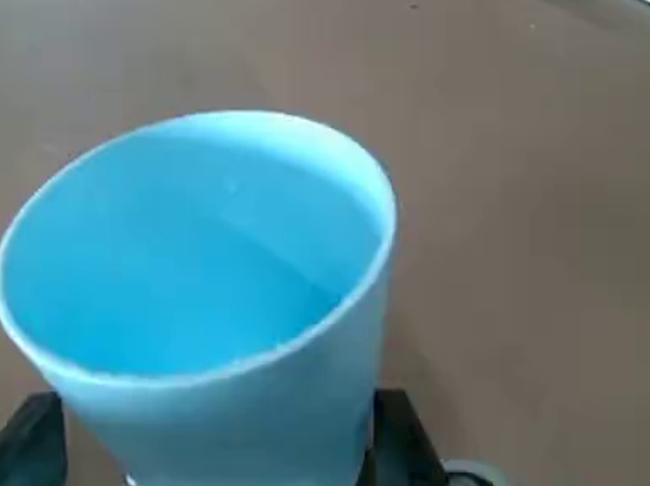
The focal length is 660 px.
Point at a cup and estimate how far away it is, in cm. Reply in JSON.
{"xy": [208, 313], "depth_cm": 17.1}
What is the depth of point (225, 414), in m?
0.104
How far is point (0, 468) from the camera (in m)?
0.111
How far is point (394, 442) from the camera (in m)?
0.122
